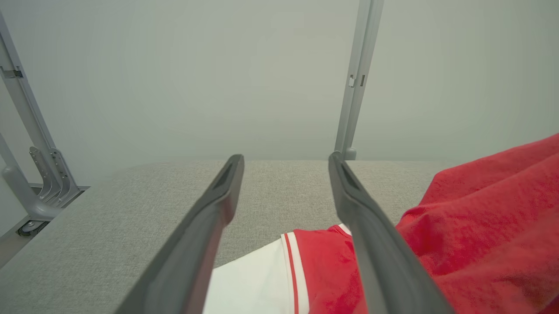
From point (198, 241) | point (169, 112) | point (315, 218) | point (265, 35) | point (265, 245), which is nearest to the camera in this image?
point (198, 241)

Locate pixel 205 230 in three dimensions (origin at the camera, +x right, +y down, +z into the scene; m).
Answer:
(-0.024, 0.026, 0.068)

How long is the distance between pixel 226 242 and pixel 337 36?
1.958ft

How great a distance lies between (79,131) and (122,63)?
0.298 meters

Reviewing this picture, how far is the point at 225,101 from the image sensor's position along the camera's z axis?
0.664 m

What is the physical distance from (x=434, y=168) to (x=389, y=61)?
0.370m

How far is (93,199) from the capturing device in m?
0.333

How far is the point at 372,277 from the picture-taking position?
62mm

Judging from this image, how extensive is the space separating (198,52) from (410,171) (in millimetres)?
613

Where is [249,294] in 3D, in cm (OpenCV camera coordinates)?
(-2.9, 14.1, 20.3)

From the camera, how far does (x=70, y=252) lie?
0.241 m

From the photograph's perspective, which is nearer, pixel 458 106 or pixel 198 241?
pixel 198 241

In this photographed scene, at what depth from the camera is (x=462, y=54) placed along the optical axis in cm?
63.6

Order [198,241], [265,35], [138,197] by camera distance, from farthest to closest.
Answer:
1. [265,35]
2. [138,197]
3. [198,241]

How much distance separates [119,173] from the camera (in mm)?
404

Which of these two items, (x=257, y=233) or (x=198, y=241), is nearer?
(x=198, y=241)

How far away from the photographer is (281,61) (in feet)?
2.026

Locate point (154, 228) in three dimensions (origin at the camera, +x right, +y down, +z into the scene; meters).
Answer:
(-0.164, 0.103, 0.273)

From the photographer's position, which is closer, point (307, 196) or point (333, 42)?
point (307, 196)

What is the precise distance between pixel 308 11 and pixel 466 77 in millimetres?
558

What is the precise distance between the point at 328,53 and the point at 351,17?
0.355ft

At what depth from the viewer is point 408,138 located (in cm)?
76.7

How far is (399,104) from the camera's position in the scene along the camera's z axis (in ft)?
2.316
